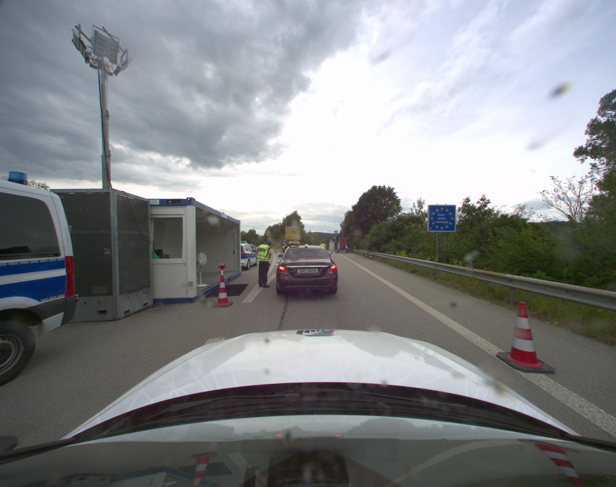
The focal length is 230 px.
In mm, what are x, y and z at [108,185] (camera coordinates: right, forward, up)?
(-4677, 5303, 1283)

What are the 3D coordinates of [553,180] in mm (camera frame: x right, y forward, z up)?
(9619, 9197, 2437)

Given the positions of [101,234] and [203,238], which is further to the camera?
[203,238]

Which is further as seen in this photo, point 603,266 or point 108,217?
point 603,266

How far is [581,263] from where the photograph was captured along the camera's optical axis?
6.34m

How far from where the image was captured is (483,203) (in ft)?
42.5

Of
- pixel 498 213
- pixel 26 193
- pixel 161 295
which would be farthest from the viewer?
pixel 498 213

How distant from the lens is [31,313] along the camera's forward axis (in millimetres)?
2941

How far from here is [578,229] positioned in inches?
267

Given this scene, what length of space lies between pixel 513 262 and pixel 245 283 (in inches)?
417

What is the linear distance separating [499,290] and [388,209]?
35814 millimetres

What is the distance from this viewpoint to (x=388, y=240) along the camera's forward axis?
964 inches

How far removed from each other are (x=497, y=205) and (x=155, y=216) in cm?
1763

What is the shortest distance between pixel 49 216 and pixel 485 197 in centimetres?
1673

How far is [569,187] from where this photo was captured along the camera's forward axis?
8.24 metres

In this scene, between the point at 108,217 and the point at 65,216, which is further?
the point at 108,217

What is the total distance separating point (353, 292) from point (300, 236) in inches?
1882

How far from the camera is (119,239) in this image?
195 inches

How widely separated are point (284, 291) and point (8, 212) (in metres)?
4.72

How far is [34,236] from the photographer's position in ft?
9.64

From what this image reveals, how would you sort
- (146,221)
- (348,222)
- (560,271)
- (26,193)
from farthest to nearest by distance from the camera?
(348,222), (560,271), (146,221), (26,193)

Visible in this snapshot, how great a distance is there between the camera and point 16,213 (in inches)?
109

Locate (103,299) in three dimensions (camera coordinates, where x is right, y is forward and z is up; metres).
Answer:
(-4.34, 4.78, -1.18)
